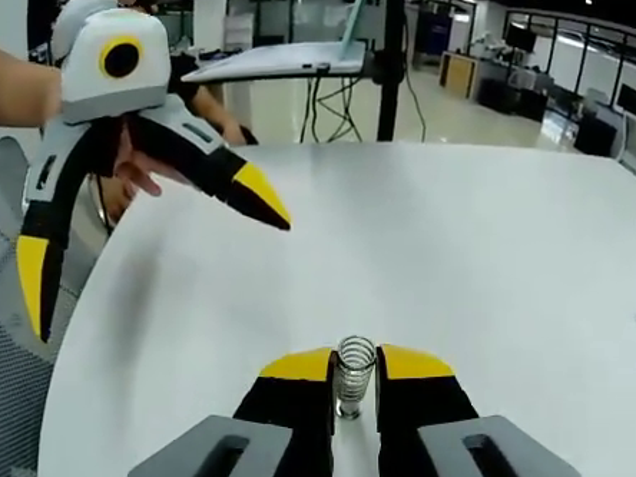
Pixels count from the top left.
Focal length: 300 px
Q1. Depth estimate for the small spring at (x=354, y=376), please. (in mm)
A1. About 121 mm.

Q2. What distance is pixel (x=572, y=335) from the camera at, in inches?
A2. Somewhere near 7.6 in.

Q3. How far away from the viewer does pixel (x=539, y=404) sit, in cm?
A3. 15.2 cm.

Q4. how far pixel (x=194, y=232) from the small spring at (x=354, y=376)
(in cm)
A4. 24.9 cm or so.

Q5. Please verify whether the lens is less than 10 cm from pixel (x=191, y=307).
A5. nope

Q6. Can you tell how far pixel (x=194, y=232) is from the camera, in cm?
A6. 31.0 cm or so.

